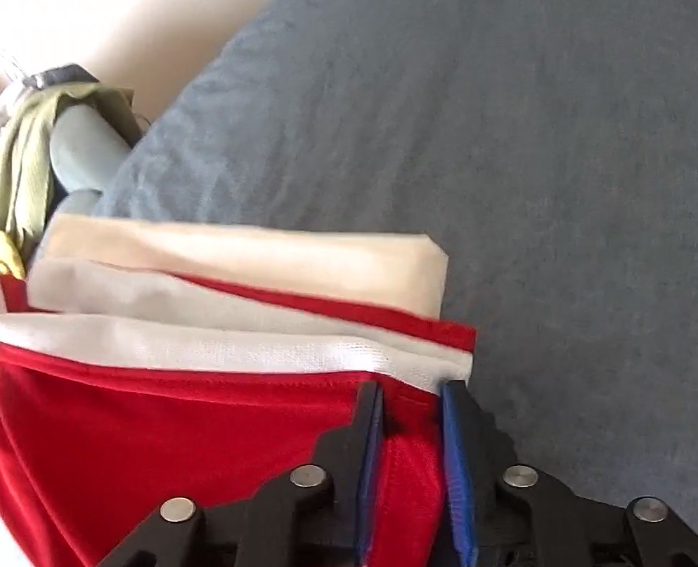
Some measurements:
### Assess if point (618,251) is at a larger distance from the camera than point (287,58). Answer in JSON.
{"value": false}

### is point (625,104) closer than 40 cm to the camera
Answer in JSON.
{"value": true}

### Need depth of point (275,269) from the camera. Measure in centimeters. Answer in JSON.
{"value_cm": 16.2}

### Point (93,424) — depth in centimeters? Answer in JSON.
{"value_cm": 16.0}

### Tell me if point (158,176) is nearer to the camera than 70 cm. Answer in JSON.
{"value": true}

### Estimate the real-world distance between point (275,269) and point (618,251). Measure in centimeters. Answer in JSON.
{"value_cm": 20.3}

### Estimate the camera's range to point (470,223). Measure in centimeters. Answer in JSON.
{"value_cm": 28.5}

